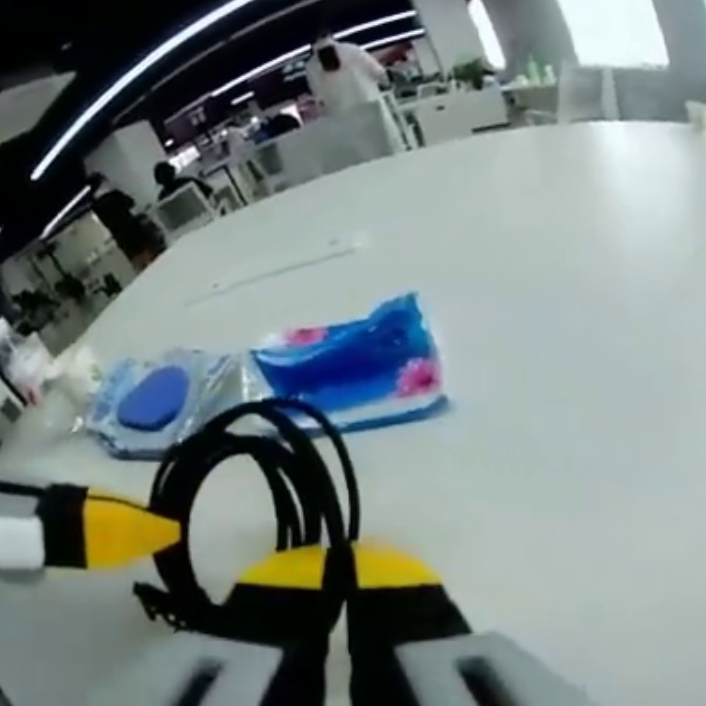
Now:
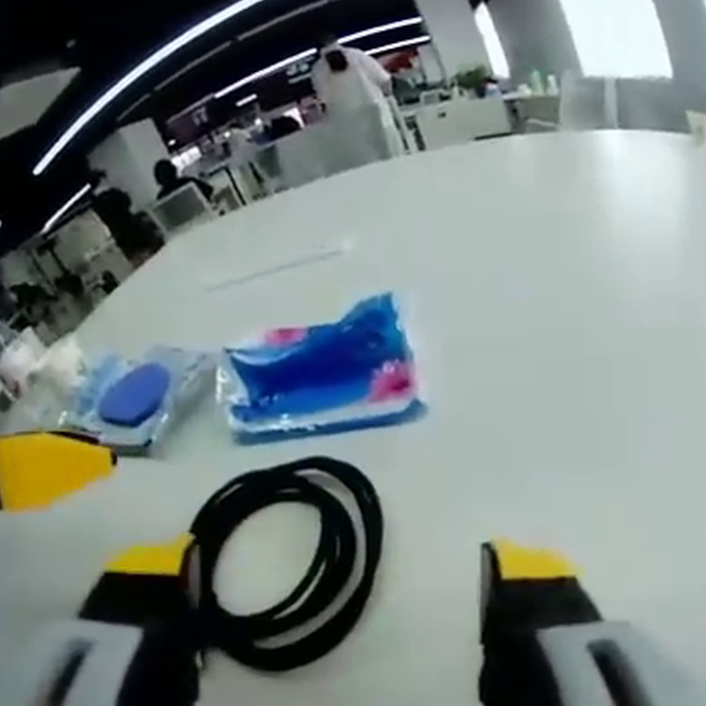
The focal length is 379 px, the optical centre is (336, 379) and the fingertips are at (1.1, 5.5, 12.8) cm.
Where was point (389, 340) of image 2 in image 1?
[413, 338]
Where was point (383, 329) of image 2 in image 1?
[408, 328]
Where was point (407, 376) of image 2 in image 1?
[431, 372]
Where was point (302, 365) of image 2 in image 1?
[328, 364]
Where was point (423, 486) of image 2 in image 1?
[452, 479]
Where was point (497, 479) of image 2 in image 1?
[522, 471]
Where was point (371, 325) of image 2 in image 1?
[396, 324]
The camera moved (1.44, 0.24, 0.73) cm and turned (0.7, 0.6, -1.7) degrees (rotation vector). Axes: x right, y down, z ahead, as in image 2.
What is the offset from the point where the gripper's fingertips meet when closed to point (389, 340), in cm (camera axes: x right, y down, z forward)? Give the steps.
In image 1: (413, 338)
Lens distortion: small
Without the rotation = (413, 338) rotated by (-0.7, -0.6, 1.7) degrees = (410, 345)
Disparity in x = 410 - 389 = 21 px
Pixels from centre = 410 - 336 = 74 px
Depth = (focal length * move right - pixels from centre * move ahead) / disparity = (379 * 1.44 - 74 * 0.73) / 21 = (545.76 - 54.02) / 21 = 491.74 / 21 = 23.4 cm
Right of the camera = (x - centre x) * depth / focal length = (389 - 336) * 23.4 / 379 = 3.3 cm
Down from the camera = (y - centre y) * depth / focal length = (340 - 379) * 23.4 / 379 = -2.4 cm
Offset = (right, down, depth) - fingertips = (3.3, -2.4, 23.4) - (1.1, 5.5, 12.8) = (2.2, -7.9, 10.6) cm
Between the fingers? no
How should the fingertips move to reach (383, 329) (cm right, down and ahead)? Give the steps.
In image 1: (408, 328)
Lens distortion: small
Without the rotation = (408, 328) rotated by (-0.7, -0.6, 1.7) degrees = (405, 335)
Disparity in x = 405 - 383 = 22 px
Pixels from centre = 405 - 336 = 69 px
Depth = (focal length * move right - pixels from centre * move ahead) / disparity = (379 * 1.44 - 69 * 0.73) / 22 = (545.76 - 50.37) / 22 = 495.39 / 22 = 22.5 cm
Right of the camera = (x - centre x) * depth / focal length = (383 - 336) * 22.5 / 379 = 2.8 cm
Down from the camera = (y - centre y) * depth / focal length = (329 - 379) * 22.5 / 379 = -3.0 cm
Offset = (right, down, depth) - fingertips = (2.8, -3.0, 22.5) - (1.1, 5.5, 12.8) = (1.7, -8.5, 9.7) cm
Between the fingers? no
